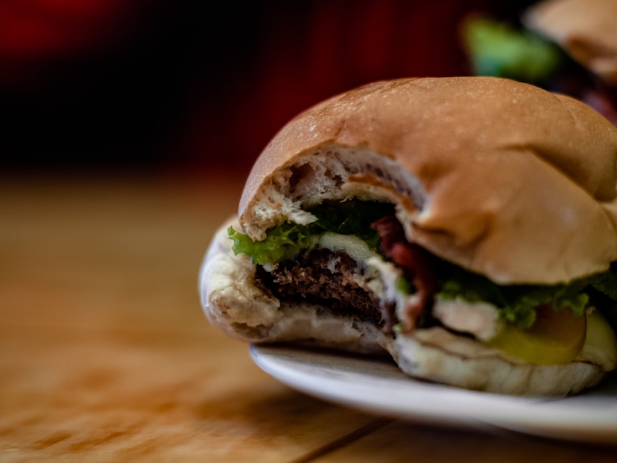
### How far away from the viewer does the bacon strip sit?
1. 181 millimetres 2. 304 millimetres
2

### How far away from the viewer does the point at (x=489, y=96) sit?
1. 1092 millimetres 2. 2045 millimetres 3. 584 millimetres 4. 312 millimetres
4

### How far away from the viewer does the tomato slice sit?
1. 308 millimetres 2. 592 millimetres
1

